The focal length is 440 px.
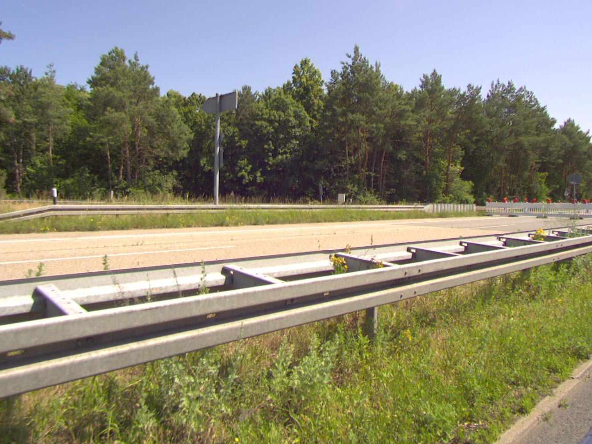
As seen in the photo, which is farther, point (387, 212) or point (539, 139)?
point (539, 139)

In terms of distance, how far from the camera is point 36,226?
40.9 ft

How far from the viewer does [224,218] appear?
17216mm

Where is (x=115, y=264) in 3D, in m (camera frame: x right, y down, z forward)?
(-2.85, 0.64, 6.82)

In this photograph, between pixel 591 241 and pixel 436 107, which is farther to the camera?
pixel 436 107

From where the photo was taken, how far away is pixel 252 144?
5128cm

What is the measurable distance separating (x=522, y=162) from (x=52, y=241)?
65524 mm

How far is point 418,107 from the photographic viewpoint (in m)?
49.0

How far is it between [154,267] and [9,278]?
1910 mm

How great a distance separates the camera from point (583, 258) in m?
7.93

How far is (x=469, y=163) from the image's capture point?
60.2 meters

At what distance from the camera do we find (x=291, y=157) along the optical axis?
4673 cm

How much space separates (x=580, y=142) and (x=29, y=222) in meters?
90.9

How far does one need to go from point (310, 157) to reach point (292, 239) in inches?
1444

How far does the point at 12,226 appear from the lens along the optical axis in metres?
12.0

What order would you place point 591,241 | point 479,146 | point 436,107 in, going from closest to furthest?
1. point 591,241
2. point 436,107
3. point 479,146

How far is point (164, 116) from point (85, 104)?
6.77 m

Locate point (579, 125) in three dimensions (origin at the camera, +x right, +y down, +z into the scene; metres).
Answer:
(49.39, -16.42, 81.69)

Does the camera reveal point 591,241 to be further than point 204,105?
No

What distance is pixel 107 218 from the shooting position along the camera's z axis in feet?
47.1

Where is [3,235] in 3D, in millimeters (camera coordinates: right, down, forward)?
(-7849, 355, 11335)

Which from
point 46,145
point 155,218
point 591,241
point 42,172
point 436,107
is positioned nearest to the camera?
point 591,241

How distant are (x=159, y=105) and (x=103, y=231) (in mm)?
28214
